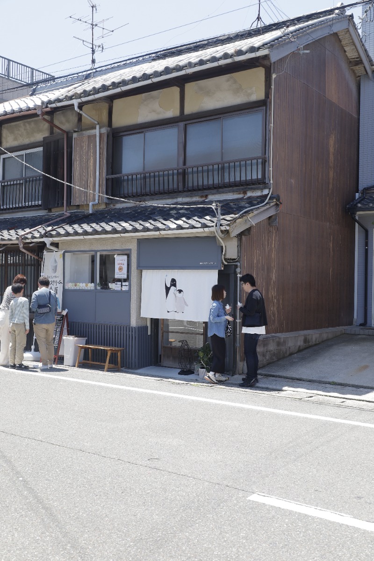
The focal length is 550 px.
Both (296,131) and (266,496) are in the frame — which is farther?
(296,131)

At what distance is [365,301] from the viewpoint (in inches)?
598

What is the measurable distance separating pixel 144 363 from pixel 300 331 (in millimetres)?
3730

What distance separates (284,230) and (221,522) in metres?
8.79

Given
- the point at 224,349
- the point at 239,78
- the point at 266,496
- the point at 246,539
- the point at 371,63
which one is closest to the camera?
the point at 246,539

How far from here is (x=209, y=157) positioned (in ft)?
41.0

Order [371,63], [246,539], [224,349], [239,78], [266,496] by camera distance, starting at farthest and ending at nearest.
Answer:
[371,63] → [239,78] → [224,349] → [266,496] → [246,539]

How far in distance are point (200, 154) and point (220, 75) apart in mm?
1767

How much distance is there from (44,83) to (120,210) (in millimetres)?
13361

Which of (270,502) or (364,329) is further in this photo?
(364,329)

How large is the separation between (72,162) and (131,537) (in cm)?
1225

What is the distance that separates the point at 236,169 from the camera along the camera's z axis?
473 inches

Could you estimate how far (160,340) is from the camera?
12.1 meters

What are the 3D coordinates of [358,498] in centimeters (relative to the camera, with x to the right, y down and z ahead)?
(141, 179, 449)

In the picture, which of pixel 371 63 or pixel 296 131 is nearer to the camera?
pixel 296 131

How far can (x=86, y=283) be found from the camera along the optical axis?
12.8 m

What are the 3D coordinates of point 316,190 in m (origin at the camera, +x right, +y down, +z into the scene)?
(3.19, -2.21, 13.45)

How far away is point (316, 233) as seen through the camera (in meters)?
13.5

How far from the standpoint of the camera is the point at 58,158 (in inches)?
594

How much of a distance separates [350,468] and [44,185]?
1255 centimetres

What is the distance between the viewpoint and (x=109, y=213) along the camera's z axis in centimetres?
1339

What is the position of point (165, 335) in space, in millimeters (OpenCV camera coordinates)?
(-478, 1218, 11992)

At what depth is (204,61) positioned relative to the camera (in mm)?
10977
